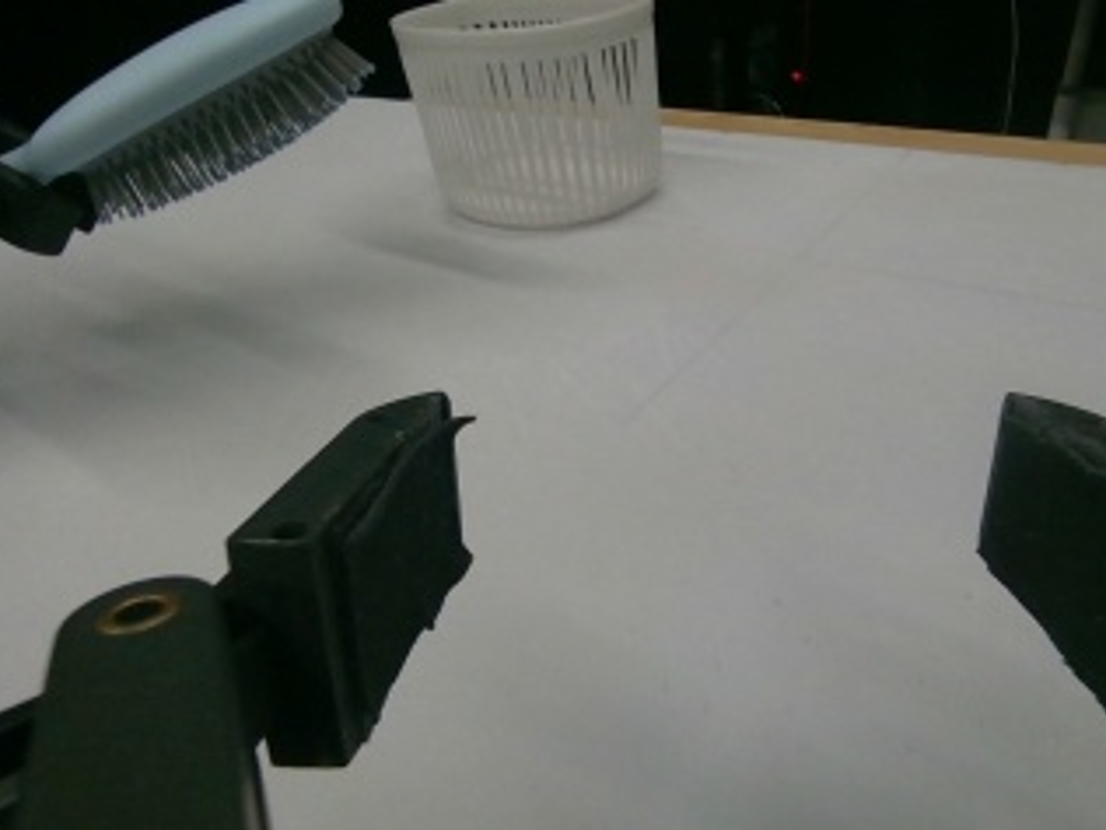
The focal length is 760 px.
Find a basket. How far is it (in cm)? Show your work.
Position in the image: (533, 110)
Edge pixels: (418, 115), (659, 115)
Span in pixels = 659 − 418 = 241 px
Actual span ≈ 11.8 cm
Depth = focal length × actual span / span in pixels = 760 × 11.8 / 241 = 37.2 cm
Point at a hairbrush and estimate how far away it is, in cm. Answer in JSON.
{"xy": [208, 110], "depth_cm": 26.6}
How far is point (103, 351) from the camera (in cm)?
32.5
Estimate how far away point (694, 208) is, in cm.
38.9
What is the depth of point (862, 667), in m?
0.17
